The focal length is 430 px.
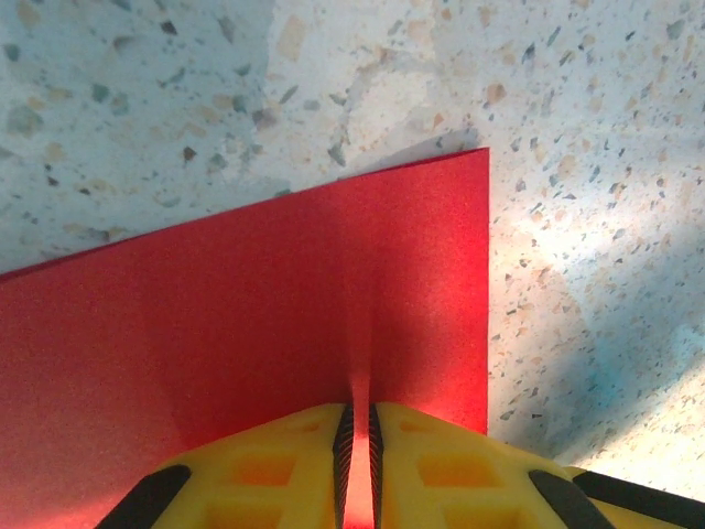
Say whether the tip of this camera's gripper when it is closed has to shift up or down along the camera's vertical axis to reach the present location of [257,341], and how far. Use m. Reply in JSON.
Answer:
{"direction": "up", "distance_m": 0.021}

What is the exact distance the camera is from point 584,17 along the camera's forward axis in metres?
0.075

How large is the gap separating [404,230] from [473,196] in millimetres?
15

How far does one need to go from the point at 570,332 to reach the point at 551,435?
0.039 m

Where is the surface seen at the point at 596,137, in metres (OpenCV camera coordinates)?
(0.050, -0.026, 0.087)

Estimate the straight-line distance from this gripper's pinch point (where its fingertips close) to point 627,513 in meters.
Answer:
0.065

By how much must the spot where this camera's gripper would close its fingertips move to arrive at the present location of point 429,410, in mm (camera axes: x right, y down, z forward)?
(16, -1, 5)

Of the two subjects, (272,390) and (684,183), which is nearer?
(272,390)

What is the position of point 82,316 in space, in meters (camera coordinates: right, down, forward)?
(-0.039, 0.008, 0.062)

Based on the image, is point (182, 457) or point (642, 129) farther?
point (642, 129)

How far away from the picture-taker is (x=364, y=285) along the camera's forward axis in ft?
0.256

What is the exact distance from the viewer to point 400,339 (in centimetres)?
8.6

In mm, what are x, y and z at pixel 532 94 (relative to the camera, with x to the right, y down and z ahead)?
(33, -31, 77)

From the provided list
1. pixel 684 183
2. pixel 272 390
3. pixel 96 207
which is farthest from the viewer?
pixel 684 183

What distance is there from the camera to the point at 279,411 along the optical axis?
82 millimetres

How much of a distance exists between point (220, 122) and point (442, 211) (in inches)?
1.58

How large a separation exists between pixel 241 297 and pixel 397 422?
3.5 cm

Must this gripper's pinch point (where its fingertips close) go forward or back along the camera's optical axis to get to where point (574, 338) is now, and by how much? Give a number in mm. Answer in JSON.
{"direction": "forward", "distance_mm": 20}

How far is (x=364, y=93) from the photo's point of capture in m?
0.066

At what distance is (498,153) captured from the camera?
8.0 centimetres

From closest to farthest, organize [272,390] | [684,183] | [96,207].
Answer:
[96,207] < [272,390] < [684,183]

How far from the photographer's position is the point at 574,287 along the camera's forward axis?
0.341 ft

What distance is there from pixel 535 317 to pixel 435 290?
3.5cm

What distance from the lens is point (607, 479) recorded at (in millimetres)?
103

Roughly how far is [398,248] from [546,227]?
37 mm

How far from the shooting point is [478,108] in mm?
74
